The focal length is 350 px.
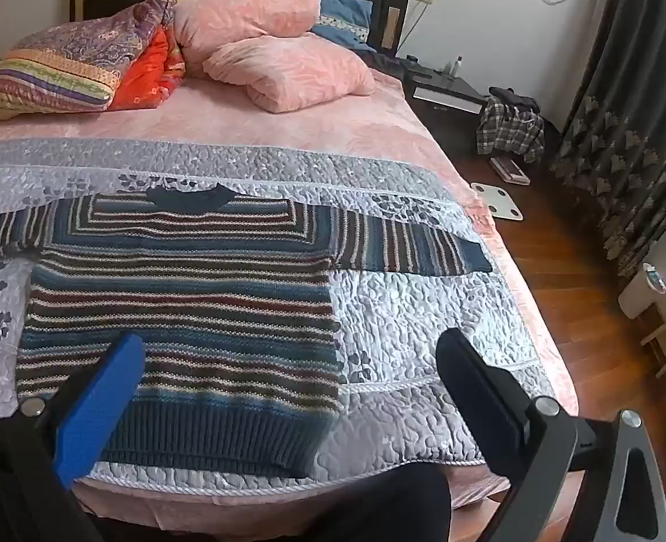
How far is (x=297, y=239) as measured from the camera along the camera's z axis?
654mm

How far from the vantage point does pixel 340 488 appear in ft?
1.339

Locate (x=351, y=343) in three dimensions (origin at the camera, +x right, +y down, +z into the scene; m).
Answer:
(0.030, 0.114, 0.548)

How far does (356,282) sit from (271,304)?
0.164m

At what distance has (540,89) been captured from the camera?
2.009m

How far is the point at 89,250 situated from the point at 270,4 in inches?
41.29

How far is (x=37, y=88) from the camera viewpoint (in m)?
0.653

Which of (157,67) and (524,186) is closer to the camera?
(157,67)

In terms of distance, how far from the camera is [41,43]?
0.646 m

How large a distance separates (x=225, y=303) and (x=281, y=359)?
0.124m

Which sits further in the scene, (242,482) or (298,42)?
(298,42)

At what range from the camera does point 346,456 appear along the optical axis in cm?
40.7

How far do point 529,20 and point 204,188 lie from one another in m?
2.342

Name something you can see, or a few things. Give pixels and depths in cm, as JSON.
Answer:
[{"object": "white scale", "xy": [499, 201], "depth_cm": 186.5}, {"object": "sweater", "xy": [186, 302], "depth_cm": 51.3}, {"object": "nightstand", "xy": [445, 95], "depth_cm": 167.8}, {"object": "plaid garment", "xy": [511, 126], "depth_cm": 195.1}]

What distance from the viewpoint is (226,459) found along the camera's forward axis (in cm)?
38.1

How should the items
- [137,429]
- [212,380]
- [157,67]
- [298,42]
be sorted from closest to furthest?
[137,429] < [212,380] < [157,67] < [298,42]

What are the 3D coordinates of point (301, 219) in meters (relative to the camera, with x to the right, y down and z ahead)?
(-0.061, -0.101, 0.694)

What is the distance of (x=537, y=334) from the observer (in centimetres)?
66.9
